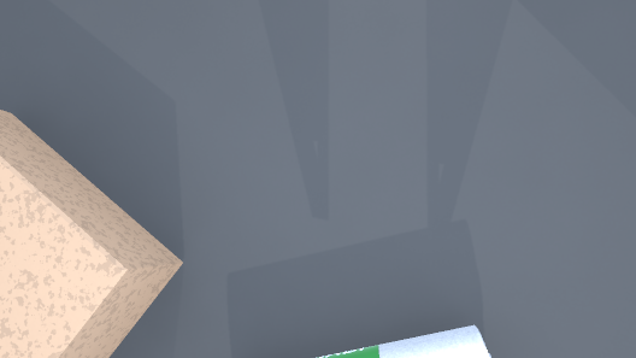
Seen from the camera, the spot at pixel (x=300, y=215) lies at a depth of 13.3 cm.
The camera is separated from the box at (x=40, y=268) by 11.2 cm.
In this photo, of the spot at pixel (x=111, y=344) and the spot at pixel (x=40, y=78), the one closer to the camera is the spot at pixel (x=111, y=344).
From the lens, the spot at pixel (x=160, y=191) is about 14.1 cm away.
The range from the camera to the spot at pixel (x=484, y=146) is 12.6 cm.
